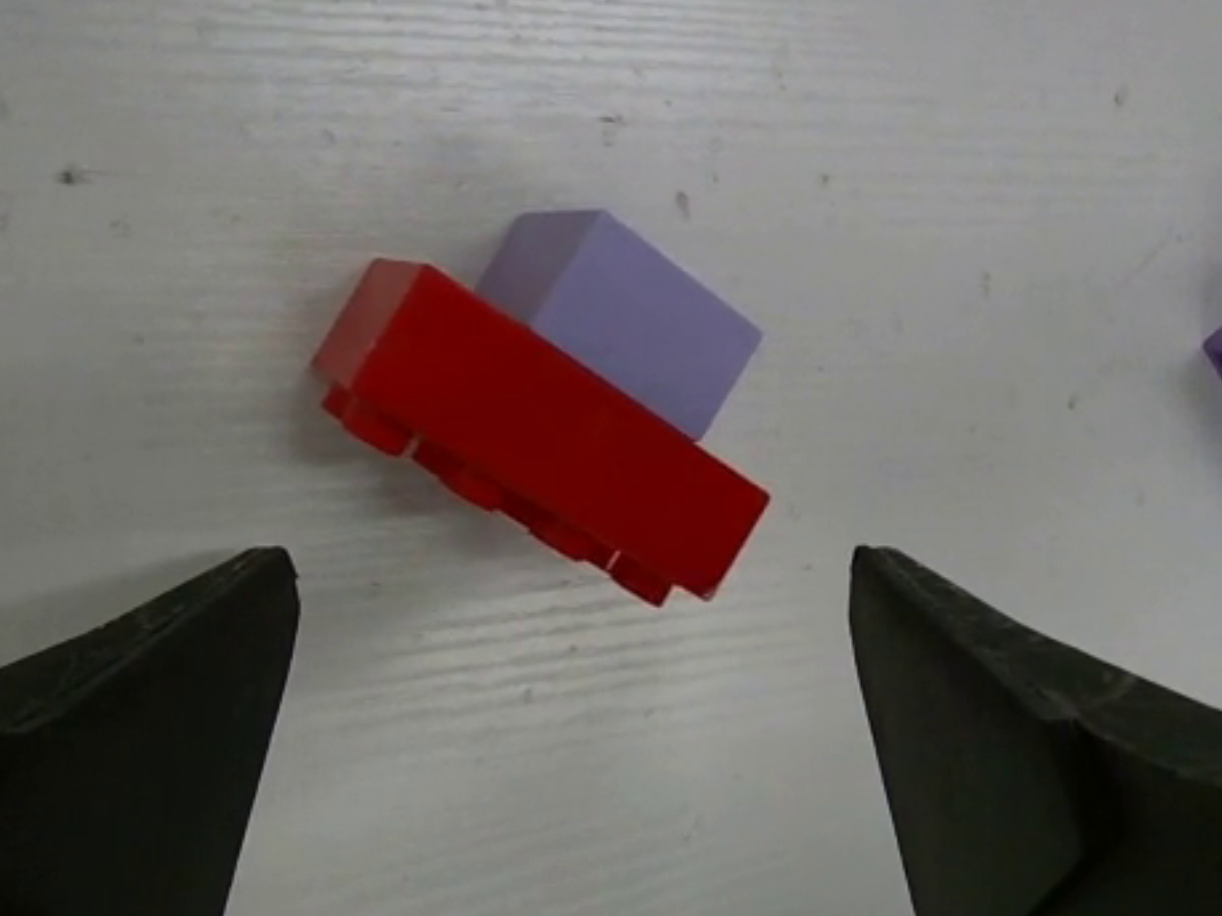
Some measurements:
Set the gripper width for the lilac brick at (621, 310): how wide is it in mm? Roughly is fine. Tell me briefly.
Just about 19 mm.
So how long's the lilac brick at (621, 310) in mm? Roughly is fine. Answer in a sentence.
My estimate is 43 mm.
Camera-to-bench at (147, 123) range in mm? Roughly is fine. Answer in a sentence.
The bench sits about 142 mm away.
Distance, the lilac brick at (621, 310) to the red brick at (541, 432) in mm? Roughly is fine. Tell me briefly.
21 mm or so.
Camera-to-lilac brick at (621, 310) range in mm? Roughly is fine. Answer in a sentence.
It's about 144 mm away.
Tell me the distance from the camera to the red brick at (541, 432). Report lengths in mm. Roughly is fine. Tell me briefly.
Maybe 138 mm.
